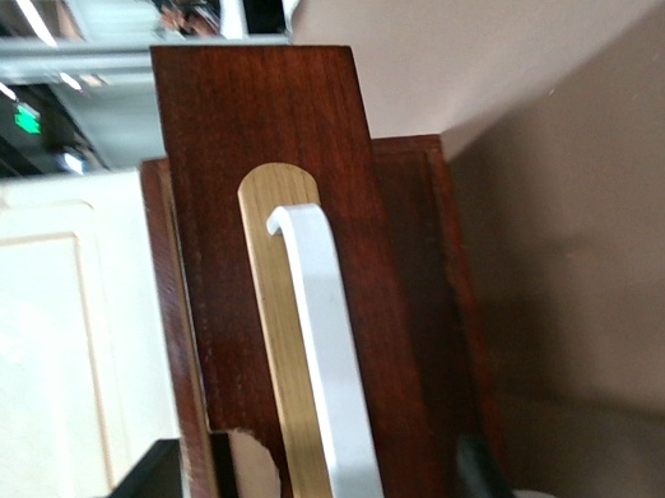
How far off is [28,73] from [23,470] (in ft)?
1.94

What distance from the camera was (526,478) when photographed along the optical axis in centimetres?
29.4

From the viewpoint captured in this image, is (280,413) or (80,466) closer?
(280,413)

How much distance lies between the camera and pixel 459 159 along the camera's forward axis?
1.039 ft

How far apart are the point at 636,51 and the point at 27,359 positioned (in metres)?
0.33

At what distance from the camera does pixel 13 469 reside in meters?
0.28

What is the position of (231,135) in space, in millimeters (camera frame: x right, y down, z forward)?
(-35, -40, 176)

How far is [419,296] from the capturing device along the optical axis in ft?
1.09

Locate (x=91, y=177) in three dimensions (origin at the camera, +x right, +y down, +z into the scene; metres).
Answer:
(-0.143, -0.042, 0.299)

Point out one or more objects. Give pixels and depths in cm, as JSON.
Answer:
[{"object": "handle", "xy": [338, 386], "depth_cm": 13.6}, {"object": "tan strip", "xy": [275, 335], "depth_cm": 16.0}]

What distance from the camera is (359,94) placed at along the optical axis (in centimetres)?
19.3

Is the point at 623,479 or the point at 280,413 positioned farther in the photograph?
the point at 623,479

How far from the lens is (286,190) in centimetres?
17.3

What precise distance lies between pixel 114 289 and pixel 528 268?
23.7 centimetres

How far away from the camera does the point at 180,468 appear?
0.14 m

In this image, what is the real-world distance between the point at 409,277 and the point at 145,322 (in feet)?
0.55

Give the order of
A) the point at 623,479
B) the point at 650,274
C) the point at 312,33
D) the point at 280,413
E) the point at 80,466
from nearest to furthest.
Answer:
the point at 280,413 < the point at 650,274 < the point at 623,479 < the point at 80,466 < the point at 312,33

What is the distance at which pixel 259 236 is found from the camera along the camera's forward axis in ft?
0.54
